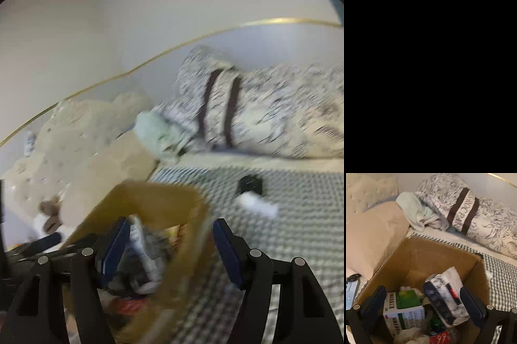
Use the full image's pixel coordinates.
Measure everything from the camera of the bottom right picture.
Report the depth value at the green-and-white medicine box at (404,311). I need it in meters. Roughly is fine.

around 0.15 meters

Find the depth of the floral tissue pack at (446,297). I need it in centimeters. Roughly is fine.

around 18 centimeters

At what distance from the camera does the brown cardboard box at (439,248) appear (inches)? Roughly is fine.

around 11 inches

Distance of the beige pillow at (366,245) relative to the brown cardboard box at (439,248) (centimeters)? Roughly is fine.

around 27 centimeters

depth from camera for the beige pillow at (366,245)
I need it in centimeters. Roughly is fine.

around 32 centimeters

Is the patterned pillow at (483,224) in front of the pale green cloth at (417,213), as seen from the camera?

yes

